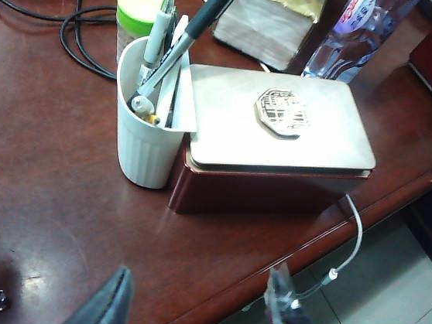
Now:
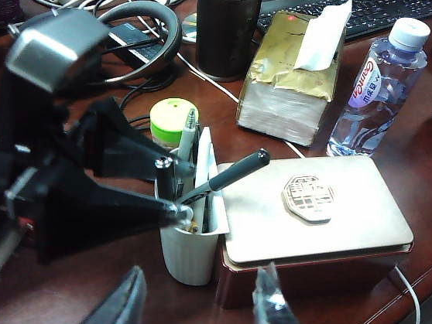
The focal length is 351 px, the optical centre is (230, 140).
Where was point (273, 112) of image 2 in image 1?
[253, 26]
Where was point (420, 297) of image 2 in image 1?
[364, 224]
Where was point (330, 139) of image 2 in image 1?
[305, 69]
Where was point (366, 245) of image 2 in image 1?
[330, 165]
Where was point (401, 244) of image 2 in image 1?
[362, 169]
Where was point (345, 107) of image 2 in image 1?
[329, 33]
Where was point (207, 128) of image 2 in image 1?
[185, 17]
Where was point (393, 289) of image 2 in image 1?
[340, 215]
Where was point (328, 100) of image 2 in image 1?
[314, 21]
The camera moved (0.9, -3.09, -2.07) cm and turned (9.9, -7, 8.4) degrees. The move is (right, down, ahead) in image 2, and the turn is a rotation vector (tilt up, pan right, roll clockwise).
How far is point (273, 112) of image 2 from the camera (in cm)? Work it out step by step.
Same point in image 1: (253, 26)
Lens distortion: small
Corrected for the turn = (253, 26) rotated by (-9.9, 7, -8.4) degrees = (283, 84)
Disparity in y = 84 - 112 = -28 px
Pixels from centre = 84 - 140 = -56 px
Depth = (focal length * move down - pixels from centre * move ahead) / disparity = (351 * (-3.09) - (-56) * (-2.07)) / (-28) = (-1084.59 - 115.92) / (-28) = -1200.51 / (-28) = 42.9 cm
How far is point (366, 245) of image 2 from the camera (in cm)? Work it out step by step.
Same point in image 1: (330, 165)
Lens distortion: small
Corrected for the turn = (330, 165) rotated by (-9.9, 7, -8.4) degrees = (389, 210)
Disparity in y = 210 - 245 = -35 px
Pixels from centre = 210 - 140 = 70 px
Depth = (focal length * move down - pixels from centre * move ahead) / disparity = (351 * (-3.09) - 70 * (-2.07)) / (-35) = (-1084.59 - (-144.9)) / (-35) = -939.69 / (-35) = 26.8 cm
